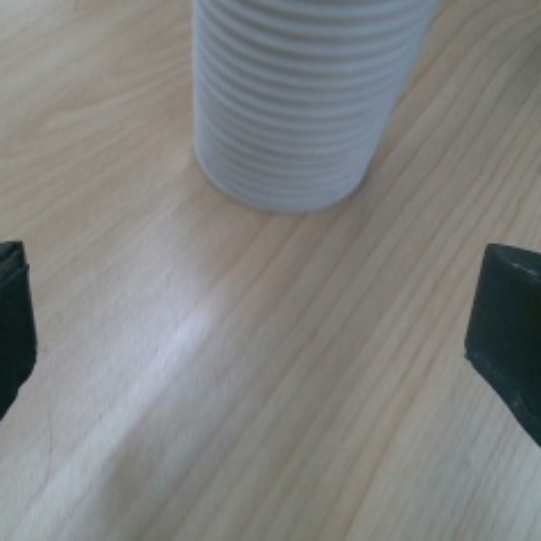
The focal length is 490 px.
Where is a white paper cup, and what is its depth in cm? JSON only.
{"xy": [303, 61], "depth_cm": 13.1}
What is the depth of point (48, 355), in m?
0.16
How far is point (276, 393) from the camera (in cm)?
15.3
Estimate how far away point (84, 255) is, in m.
0.18
